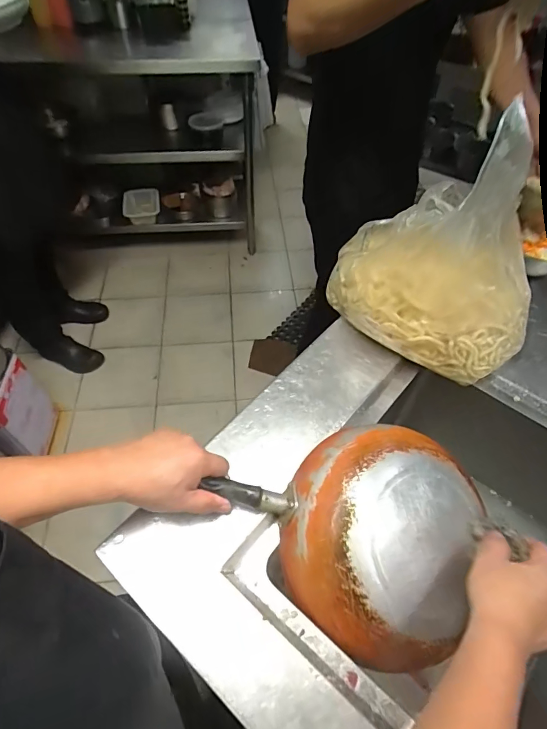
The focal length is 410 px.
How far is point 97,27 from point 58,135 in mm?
413

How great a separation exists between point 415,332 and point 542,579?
323 millimetres

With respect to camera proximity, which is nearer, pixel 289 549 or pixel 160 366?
pixel 289 549

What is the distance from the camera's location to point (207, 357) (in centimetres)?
172.7

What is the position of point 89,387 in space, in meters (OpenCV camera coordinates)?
(-0.735, 0.090, 1.643)

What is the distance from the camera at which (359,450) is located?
481 mm

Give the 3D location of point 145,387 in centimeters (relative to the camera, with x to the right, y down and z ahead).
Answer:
(-51.3, 9.2, 165.1)

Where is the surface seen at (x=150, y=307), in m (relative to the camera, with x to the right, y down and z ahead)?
(-0.573, -0.268, 1.928)

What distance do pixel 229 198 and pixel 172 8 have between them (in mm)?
715

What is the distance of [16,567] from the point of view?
0.210 meters

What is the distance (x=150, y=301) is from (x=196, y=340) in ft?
1.127

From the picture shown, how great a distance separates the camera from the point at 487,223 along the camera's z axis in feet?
1.642

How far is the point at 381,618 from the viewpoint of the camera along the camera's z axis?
411 mm

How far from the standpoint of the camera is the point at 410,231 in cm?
52.5

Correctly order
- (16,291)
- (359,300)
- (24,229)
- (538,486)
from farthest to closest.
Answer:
(16,291) > (24,229) > (538,486) > (359,300)

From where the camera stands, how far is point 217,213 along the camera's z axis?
1.967m

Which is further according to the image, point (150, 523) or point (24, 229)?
point (24, 229)

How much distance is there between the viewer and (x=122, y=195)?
6.670 feet

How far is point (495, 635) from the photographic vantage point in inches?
13.56

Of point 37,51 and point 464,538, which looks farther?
point 37,51

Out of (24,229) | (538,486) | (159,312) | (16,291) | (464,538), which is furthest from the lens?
(159,312)

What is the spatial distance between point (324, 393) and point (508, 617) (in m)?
0.327

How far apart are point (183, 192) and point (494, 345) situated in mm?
1835
